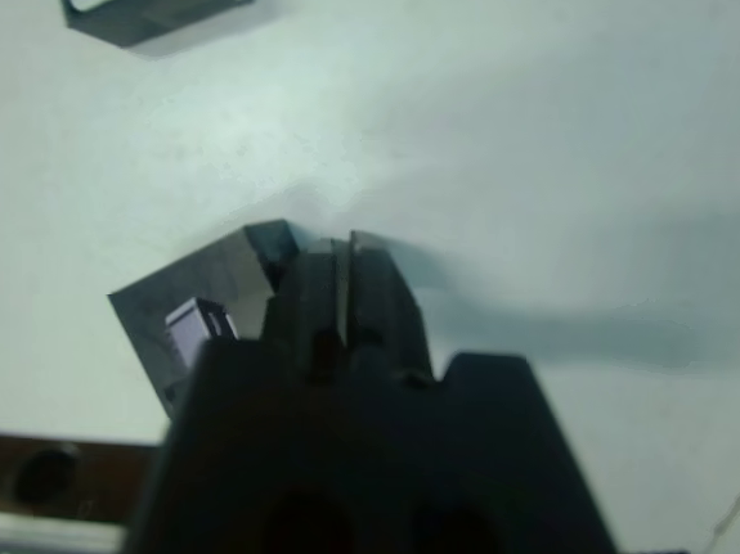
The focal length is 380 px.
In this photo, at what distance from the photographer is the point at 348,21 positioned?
10.3 centimetres

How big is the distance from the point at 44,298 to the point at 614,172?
0.674ft

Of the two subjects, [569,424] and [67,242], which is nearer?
[569,424]

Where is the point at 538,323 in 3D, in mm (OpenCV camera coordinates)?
(48, 13, 112)

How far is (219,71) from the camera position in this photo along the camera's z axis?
113 mm

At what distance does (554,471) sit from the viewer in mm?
46

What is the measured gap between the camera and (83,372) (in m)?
0.152

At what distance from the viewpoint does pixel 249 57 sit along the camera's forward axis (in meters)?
0.110

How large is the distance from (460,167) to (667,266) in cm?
5.8

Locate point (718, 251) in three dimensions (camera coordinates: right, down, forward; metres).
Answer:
(0.087, -0.006, 0.100)

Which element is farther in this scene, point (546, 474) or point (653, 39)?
point (653, 39)

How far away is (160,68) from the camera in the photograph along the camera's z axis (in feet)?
0.381

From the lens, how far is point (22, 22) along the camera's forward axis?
0.399ft

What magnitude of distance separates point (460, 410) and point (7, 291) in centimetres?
19.6

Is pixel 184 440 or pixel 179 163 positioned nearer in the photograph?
pixel 184 440

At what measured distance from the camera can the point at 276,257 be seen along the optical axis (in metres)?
0.103

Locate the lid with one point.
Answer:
[188, 314]

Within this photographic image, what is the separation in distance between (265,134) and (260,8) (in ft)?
0.113
